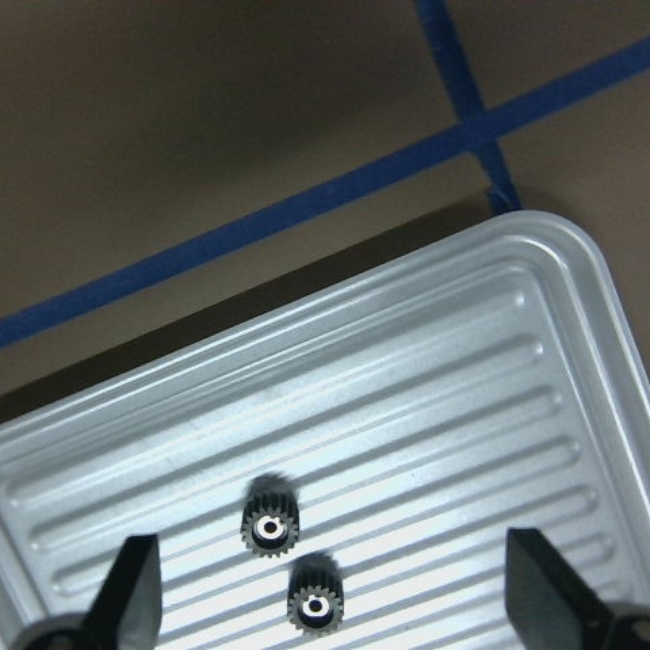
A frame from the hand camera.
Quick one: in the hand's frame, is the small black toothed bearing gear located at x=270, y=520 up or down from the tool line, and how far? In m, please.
down by 0.024 m
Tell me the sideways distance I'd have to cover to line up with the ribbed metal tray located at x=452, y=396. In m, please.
right by 0.050 m
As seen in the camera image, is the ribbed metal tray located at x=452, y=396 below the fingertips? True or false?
false
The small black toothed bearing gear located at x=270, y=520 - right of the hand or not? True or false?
false
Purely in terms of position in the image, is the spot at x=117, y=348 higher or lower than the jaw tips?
higher
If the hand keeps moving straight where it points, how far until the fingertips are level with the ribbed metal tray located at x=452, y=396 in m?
0.075 m
